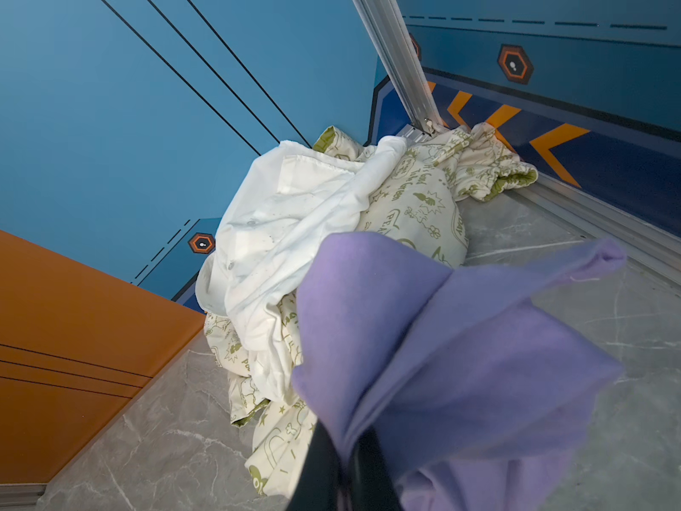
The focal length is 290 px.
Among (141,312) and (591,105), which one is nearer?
(591,105)

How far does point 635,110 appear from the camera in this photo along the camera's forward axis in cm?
23.0

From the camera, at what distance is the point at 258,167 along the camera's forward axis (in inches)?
18.85

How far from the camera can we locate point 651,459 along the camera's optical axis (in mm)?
201

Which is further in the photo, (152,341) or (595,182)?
(152,341)

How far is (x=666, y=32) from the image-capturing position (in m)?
0.182

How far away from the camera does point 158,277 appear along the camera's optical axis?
54.0cm

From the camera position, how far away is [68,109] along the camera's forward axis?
36.4cm

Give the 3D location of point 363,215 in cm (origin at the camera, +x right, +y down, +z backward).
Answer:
(2.9, -4.8, -36.3)

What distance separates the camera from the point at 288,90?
44.8 centimetres

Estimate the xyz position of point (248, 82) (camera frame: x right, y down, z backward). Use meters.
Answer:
(-0.137, -0.241, -0.422)

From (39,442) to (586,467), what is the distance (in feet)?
3.201

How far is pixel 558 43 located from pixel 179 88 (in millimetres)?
444

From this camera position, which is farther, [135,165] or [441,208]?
[135,165]

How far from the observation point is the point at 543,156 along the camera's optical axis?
0.362 metres

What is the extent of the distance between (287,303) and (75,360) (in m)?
0.551

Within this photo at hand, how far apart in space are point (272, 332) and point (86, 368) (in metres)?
0.561

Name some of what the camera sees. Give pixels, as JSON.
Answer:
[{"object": "cloth", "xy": [432, 331]}]
